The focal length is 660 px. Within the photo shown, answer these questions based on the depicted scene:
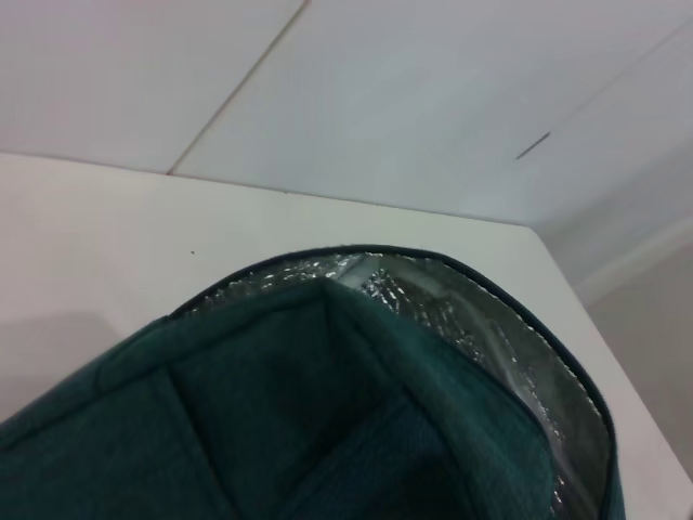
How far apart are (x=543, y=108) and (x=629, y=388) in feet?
1.449

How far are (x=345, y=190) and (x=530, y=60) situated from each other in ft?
0.642

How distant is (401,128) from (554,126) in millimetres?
208

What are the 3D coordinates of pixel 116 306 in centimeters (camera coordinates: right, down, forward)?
(-13.3, 2.6, 39.3)

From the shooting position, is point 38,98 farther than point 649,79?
No

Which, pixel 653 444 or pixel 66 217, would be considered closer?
pixel 66 217

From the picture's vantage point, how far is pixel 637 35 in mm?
581

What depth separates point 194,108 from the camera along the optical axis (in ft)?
1.426

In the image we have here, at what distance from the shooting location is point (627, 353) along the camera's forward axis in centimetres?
156.2

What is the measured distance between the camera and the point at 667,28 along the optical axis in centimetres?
59.1

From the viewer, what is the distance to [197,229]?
478 millimetres

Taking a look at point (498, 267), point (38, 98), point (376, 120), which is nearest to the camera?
point (38, 98)

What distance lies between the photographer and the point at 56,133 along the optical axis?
1.326 ft

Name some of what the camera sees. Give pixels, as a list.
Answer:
- bag (272, 434)

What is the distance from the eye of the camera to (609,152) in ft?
2.668

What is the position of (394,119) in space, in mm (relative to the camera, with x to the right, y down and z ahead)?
(45, -119, 547)

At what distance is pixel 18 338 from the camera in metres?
0.341

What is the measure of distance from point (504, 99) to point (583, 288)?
961 millimetres
